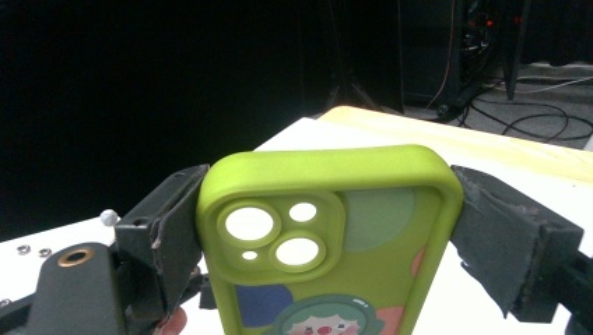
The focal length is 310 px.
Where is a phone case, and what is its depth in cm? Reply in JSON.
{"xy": [326, 222], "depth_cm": 8.0}
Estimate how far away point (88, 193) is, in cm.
82.7
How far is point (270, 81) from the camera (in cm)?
128.9
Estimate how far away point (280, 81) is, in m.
1.333
